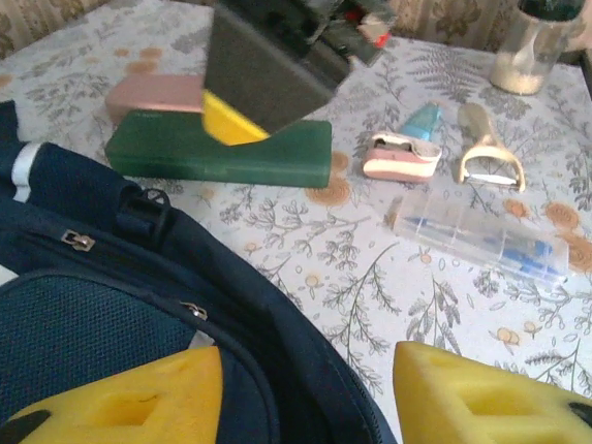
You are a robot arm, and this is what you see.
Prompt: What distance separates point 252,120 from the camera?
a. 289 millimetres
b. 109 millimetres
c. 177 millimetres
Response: c

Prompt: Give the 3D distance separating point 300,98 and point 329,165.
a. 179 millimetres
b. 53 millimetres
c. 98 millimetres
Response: a

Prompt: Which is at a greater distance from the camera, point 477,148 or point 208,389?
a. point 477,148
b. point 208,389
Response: a

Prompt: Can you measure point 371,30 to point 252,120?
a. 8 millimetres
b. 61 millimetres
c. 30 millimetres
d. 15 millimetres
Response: b

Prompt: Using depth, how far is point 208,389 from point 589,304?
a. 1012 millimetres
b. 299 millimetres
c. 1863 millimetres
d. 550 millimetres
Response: b

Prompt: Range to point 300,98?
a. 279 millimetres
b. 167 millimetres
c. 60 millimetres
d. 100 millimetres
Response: b

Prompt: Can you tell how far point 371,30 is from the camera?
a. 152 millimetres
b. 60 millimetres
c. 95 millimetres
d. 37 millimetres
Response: a

